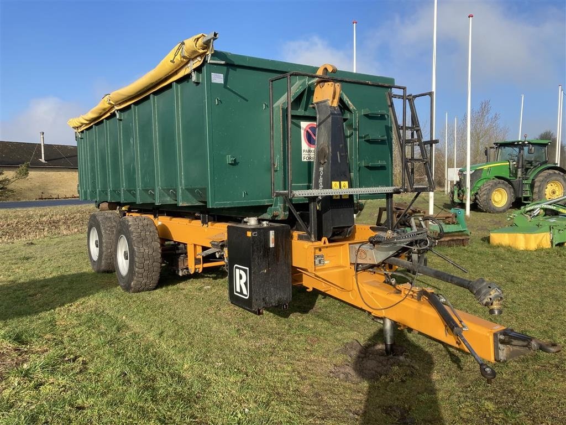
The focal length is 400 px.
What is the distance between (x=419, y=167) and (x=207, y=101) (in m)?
6.08

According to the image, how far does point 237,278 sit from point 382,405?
1.63m

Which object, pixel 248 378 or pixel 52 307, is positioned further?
pixel 52 307

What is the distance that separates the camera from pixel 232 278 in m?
3.86

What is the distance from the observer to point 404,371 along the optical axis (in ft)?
11.0

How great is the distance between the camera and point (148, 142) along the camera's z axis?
5535 millimetres

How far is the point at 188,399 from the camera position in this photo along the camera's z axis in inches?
117

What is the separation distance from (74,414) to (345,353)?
223cm

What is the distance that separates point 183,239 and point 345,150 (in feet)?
9.20

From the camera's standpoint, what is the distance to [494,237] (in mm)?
8523

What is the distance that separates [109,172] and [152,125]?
2.44m

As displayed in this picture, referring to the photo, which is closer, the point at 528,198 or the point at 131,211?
the point at 131,211

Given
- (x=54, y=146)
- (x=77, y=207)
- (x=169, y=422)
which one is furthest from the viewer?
(x=54, y=146)

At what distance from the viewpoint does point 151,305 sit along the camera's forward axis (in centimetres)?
523

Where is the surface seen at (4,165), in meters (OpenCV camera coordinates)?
(-28.99, -4.86, 42.12)

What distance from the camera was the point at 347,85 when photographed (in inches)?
188

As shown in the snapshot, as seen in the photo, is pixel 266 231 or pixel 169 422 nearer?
pixel 169 422

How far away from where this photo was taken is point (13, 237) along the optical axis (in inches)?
518

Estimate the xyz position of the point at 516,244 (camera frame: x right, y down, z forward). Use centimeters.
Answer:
(468, 65, 811)

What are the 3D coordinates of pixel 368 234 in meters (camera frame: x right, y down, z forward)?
(0.89, 0.23, 4.20)

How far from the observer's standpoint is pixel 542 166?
50.8 ft

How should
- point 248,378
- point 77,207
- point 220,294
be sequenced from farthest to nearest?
1. point 77,207
2. point 220,294
3. point 248,378

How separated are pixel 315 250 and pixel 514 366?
6.38ft
